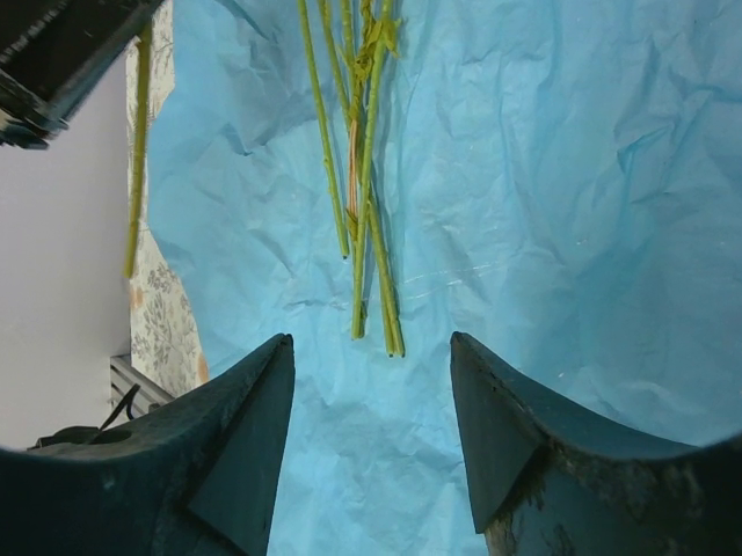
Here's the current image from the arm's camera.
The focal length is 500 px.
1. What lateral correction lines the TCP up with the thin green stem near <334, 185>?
1.0 inches left
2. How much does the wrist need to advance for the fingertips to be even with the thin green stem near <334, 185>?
about 6.9 inches
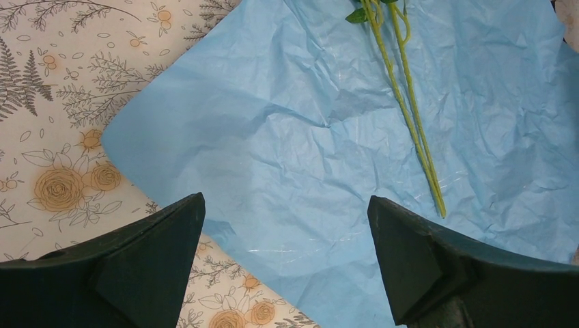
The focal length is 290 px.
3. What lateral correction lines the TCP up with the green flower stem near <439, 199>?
7.7 inches right
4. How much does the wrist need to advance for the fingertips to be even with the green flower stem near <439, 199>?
about 5.1 inches
